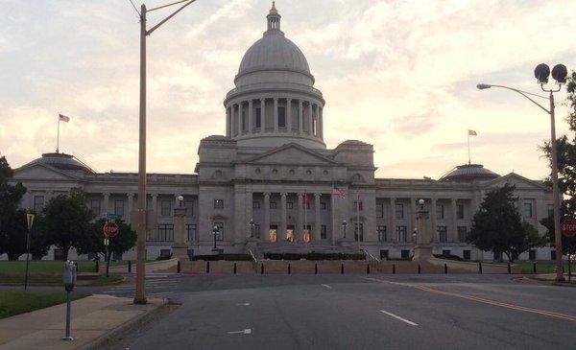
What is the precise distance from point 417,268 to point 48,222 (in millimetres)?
34360

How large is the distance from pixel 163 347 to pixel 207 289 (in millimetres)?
18797

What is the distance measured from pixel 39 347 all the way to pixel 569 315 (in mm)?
11724

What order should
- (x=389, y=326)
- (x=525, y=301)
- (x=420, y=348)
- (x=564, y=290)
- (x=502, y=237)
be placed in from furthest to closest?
(x=502, y=237) → (x=564, y=290) → (x=525, y=301) → (x=389, y=326) → (x=420, y=348)

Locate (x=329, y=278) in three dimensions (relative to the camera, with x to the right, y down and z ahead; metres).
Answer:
(2.69, 6.67, 40.06)

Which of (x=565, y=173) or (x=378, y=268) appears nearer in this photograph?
(x=565, y=173)

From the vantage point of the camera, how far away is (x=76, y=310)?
57.7 ft

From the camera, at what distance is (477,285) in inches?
1201

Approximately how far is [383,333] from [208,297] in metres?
12.5

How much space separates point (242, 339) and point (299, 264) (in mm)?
49299

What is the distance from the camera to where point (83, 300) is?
20797 mm

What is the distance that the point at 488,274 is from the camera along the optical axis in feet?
172

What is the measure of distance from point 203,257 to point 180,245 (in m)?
7.25

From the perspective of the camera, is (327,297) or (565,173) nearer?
(327,297)

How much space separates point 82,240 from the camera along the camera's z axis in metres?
56.8

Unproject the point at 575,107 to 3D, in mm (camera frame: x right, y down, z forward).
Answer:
(20925, -4891, 45312)

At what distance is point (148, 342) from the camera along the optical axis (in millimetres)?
12234

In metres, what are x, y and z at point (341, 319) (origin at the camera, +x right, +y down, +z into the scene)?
(1.25, 3.40, 14.61)

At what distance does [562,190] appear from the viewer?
4759 centimetres

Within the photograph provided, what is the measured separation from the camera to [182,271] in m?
53.8

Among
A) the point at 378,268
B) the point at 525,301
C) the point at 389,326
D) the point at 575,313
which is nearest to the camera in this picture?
the point at 389,326

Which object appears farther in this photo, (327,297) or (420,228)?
(420,228)

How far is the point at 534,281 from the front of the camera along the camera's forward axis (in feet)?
123
